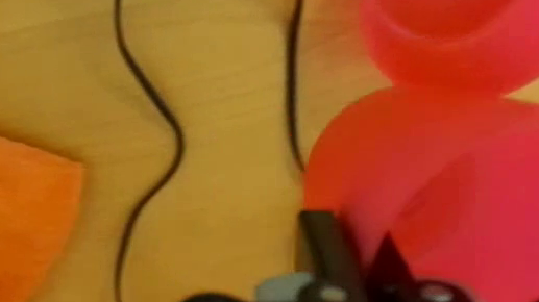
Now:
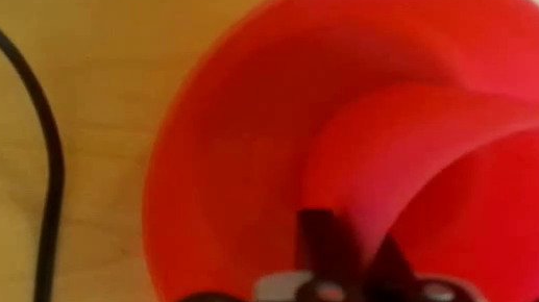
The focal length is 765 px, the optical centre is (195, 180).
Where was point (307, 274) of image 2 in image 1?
on the gripper
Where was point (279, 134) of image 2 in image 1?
out of view
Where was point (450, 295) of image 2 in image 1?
on the gripper
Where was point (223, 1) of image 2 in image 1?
out of view
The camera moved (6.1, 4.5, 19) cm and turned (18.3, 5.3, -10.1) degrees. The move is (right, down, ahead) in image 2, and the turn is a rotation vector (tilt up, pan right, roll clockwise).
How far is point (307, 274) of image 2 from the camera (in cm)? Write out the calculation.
In image 1: it moves with the camera, so can't triangulate
Depth by eye ≈ 14.0 cm
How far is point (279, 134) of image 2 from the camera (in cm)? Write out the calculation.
In image 1: out of view, so can't triangulate
Depth by eye ≈ 23.1 cm
